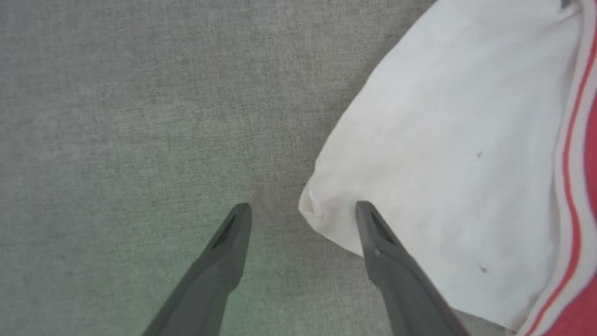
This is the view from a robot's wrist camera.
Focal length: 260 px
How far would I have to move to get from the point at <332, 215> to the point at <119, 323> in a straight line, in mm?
105

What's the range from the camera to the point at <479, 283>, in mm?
105

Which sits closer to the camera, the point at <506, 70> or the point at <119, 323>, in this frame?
point at <506, 70>

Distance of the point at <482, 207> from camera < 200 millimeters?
Yep

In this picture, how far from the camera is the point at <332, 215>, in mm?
99

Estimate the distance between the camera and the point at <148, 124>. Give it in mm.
109

